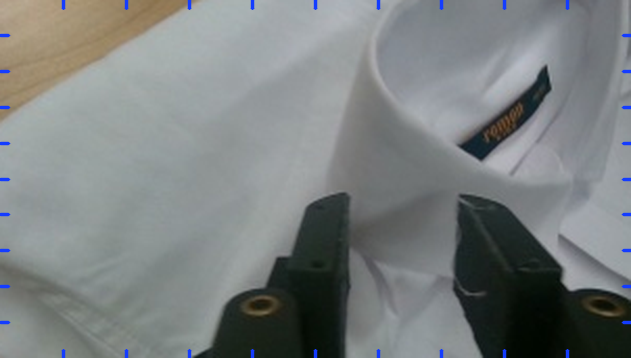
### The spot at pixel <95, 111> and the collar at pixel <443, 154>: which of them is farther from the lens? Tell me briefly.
The spot at pixel <95, 111>, I'd say.

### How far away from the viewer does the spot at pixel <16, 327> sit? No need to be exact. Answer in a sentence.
That's 6 in.

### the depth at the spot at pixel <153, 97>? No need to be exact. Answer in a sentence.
The spot at pixel <153, 97> sits about 6 in away.

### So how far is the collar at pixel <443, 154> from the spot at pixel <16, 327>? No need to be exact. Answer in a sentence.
I get 5 in.

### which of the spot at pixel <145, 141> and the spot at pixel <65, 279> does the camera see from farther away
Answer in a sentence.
My answer is the spot at pixel <145, 141>.

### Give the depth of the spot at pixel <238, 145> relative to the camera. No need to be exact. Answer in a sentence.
I'd estimate 6 in.

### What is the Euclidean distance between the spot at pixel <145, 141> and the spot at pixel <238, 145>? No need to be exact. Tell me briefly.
Best guess: 1 in.

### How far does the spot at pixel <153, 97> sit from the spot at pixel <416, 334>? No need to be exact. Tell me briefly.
Around 4 in.

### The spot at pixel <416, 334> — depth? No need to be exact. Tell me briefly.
Roughly 5 in from the viewpoint.

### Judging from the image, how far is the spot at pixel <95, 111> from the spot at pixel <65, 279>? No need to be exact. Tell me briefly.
Around 2 in, point to point.

